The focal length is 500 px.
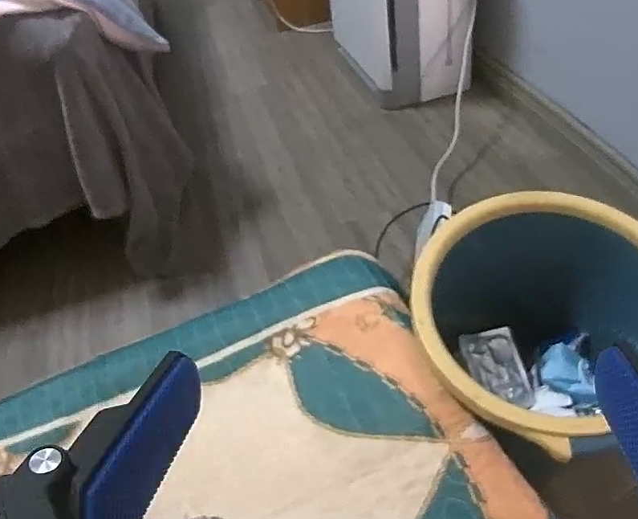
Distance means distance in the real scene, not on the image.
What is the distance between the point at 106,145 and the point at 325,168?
0.45m

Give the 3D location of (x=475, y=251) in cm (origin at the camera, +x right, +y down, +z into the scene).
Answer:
(15.4, -0.7, 47.2)

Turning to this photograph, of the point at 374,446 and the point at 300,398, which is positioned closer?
the point at 374,446

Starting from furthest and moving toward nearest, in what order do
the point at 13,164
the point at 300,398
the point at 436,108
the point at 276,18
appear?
the point at 276,18 > the point at 436,108 > the point at 13,164 > the point at 300,398

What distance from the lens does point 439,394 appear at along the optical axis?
37.1 cm

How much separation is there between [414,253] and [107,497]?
0.75 metres

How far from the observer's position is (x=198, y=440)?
38.5 cm

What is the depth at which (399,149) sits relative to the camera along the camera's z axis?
996mm

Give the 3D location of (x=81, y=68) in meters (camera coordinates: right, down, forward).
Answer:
(-0.358, -0.264, 0.625)

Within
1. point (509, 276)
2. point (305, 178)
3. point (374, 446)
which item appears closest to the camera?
point (374, 446)

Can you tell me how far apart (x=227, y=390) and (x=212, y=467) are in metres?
0.07

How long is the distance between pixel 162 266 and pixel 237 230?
15.5 cm

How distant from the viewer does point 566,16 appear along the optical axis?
2.492 ft

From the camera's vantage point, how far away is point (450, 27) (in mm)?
983

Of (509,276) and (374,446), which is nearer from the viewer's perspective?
(374,446)

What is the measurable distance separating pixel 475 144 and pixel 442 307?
61.5cm

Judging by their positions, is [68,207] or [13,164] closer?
[13,164]

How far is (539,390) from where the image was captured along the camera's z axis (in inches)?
19.49

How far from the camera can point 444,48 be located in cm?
101.8

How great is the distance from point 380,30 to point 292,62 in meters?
0.45

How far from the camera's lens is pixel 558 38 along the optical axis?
810 mm

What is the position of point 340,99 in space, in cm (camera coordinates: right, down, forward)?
(4.7, -39.1, 117.0)

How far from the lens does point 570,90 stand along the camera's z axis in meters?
0.84
